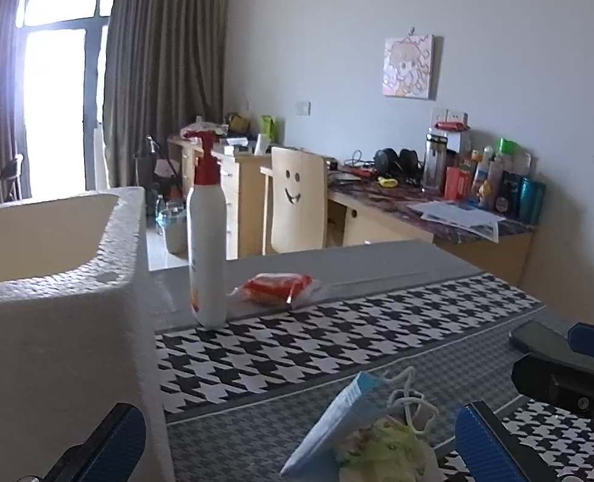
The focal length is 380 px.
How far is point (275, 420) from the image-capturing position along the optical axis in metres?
0.264

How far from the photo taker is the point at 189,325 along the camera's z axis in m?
0.385

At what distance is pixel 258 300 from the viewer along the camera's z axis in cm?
44.0

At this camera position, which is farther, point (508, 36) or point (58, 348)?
point (508, 36)

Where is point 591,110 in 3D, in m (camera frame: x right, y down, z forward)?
(0.911, -0.455, 0.862)

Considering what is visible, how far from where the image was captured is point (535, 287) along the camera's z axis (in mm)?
1108

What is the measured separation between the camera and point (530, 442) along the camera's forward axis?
9.36 inches

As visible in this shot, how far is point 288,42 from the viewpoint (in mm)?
2406

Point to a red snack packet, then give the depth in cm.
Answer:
[277, 287], 43.6 cm

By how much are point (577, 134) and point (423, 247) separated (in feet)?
2.569

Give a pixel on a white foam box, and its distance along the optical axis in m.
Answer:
(3,347), 0.101 m

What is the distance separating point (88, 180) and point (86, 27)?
162.3 cm

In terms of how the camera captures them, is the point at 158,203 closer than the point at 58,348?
No

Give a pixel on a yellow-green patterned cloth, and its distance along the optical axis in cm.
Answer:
(382, 464), 18.4 cm

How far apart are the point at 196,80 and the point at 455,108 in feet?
9.528

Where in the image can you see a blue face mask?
[333,444]

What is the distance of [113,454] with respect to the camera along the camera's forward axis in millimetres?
76

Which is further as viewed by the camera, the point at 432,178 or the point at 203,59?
the point at 203,59

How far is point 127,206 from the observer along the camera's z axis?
0.213 meters

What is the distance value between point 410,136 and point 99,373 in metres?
1.664

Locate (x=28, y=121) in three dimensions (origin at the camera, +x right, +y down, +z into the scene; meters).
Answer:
(-2.594, -1.283, 2.869)
